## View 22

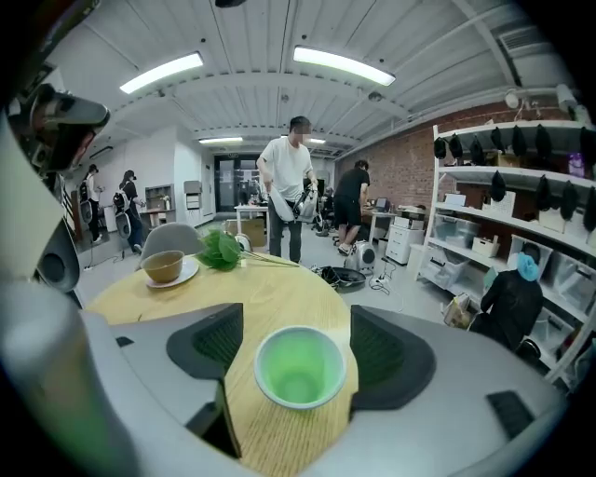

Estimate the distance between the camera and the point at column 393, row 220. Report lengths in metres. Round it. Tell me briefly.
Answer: About 2.5 m.
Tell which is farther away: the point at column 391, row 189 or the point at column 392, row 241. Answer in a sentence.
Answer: The point at column 391, row 189 is further.
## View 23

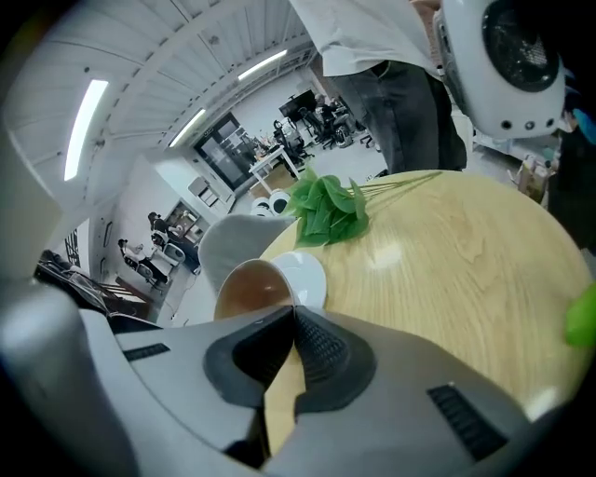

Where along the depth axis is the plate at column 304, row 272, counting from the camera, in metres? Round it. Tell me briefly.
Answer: 0.2 m from the camera.
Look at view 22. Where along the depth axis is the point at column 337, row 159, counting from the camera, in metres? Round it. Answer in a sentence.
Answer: The point at column 337, row 159 sits about 4.7 m away.
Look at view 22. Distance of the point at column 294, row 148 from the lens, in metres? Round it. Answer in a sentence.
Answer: Its depth is about 1.4 m.
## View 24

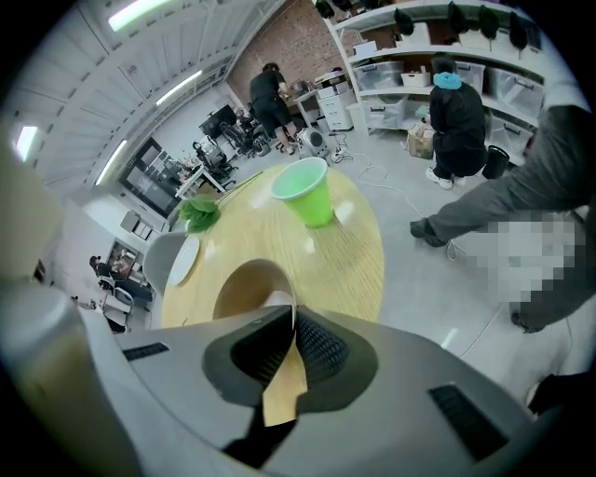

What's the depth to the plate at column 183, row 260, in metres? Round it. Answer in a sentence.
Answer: The camera is 0.4 m from the plate at column 183, row 260.
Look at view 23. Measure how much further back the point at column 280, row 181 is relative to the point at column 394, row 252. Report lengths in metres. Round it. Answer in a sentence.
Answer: It's 2.0 m deeper.
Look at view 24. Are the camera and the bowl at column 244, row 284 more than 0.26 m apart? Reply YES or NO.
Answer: NO
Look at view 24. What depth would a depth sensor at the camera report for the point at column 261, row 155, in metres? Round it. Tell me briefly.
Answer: Somewhere near 2.9 m.
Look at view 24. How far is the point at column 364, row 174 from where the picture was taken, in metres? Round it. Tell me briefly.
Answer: 1.2 m from the camera.
